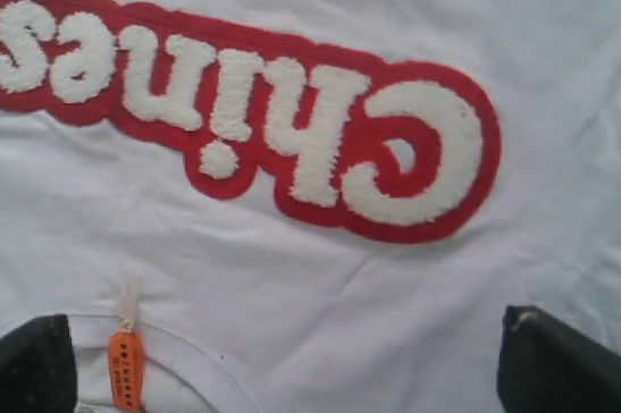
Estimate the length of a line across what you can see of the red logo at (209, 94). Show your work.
Actual size ≈ 8.1 cm
Endpoints: (191, 182), (225, 22)
Size in the image = √((225 − 191)² + (182 − 22)²) = 164 px
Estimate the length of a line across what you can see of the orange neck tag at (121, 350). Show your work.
Actual size ≈ 1.8 cm
Endpoints: (108, 351), (144, 349)
Size in the image = √((144 − 108)² + (351 − 349)²) = 36 px
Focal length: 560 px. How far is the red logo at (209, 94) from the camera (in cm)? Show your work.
Distance from the camera = focal length × actual size ÷ size in the image = 560 × 8.1 ÷ 164 = 27.7 cm
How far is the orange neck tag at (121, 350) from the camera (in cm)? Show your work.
Distance from the camera = focal length × actual size ÷ size in the image = 560 × 1.8 ÷ 36 = 28.0 cm
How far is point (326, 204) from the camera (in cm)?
27.5
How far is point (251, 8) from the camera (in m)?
0.272
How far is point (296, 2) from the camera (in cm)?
26.8
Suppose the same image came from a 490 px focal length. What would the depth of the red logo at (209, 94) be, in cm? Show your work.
Distance from the camera = focal length × actual size ÷ size in the image = 490 × 8.1 ÷ 164 = 24.2 cm
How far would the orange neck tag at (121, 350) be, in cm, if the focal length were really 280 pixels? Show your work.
Distance from the camera = focal length × actual size ÷ size in the image = 280 × 1.8 ÷ 36 = 14.0 cm
